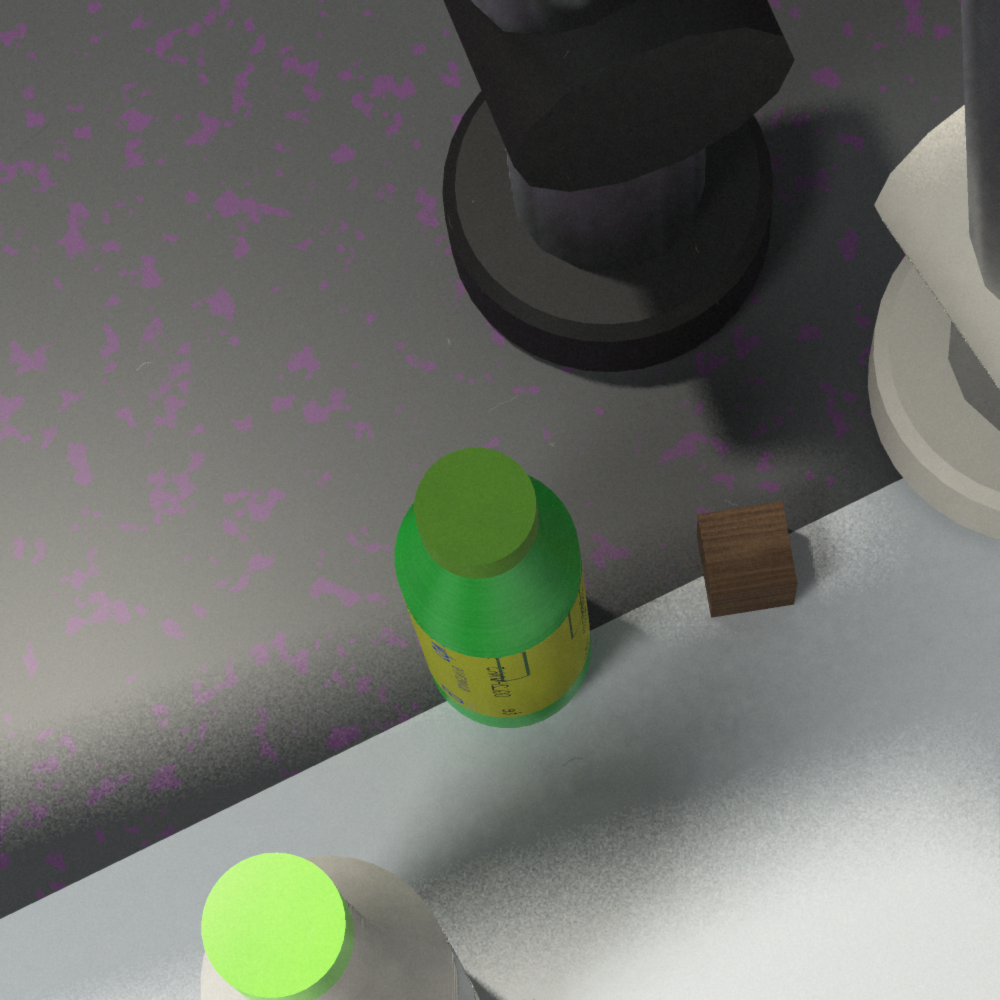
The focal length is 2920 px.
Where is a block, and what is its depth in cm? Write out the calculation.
Location: (746, 559)
Edge pixels: (738, 508), (755, 610)
Apparent size = sqrt((755 - 738)^2 + (610 - 508)^2) = 103 px
Physical size ≈ 3.2 cm
Distance = focal length * physical size / apparent size = 2920 * 3.2 / 103 = 90.7 cm
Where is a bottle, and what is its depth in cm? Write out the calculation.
Location: (495, 589)
Edge pixels: (410, 615), (580, 559)
Apparent size = sqrt((580 - 410)^2 + (615 - 559)^2) = 179 px
Physical size ≈ 4.6 cm
Distance = focal length * physical size / apparent size = 2920 * 4.6 / 179 = 75.0 cm
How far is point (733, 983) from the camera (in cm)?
82.3
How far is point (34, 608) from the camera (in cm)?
86.7
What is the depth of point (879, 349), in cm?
83.9
